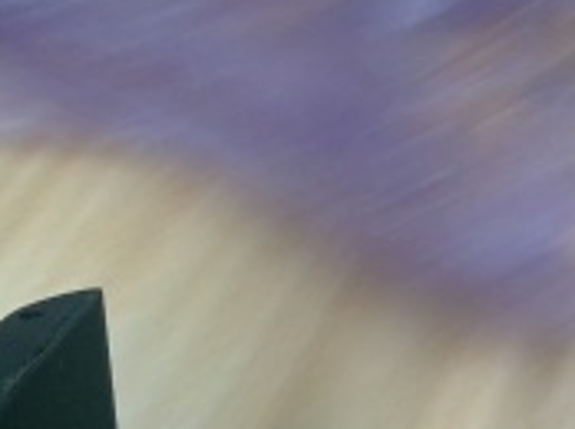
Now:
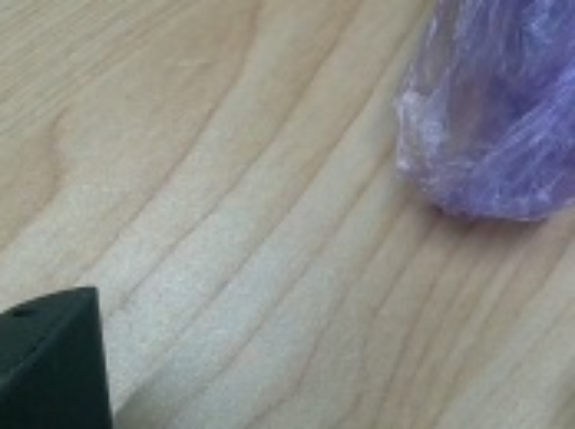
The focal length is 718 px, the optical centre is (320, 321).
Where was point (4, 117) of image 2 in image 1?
out of view
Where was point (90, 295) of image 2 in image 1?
on the gripper
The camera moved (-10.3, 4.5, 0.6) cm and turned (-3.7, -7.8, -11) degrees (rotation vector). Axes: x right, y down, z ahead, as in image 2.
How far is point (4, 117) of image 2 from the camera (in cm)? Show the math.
Same point in image 1: out of view, so can't triangulate
Depth ≈ 12.8 cm
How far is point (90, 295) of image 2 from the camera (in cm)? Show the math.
Same point in image 1: it moves with the camera, so can't triangulate
Depth ≈ 8.8 cm
